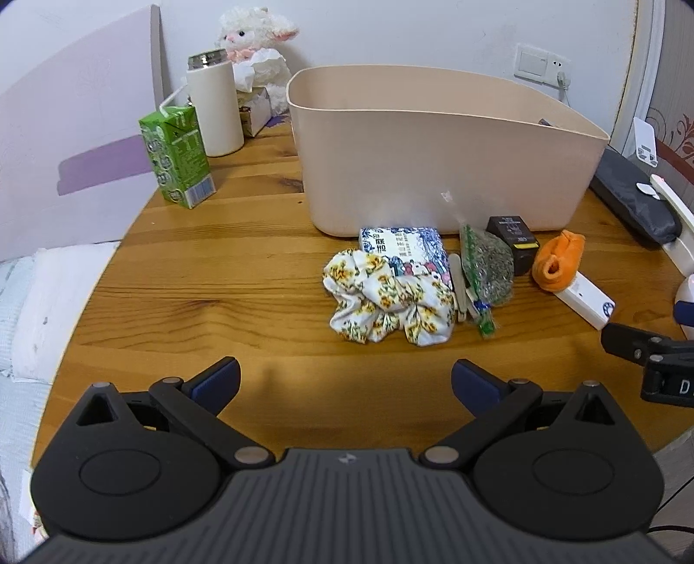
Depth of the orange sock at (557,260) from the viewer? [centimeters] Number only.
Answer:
21.4
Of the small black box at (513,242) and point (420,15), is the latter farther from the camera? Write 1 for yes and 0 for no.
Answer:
1
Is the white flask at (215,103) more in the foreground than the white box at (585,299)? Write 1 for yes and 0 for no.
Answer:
0
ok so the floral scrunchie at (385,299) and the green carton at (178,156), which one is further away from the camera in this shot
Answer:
green carton
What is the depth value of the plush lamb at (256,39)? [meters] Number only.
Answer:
0.436
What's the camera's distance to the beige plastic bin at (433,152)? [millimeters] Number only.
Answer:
205
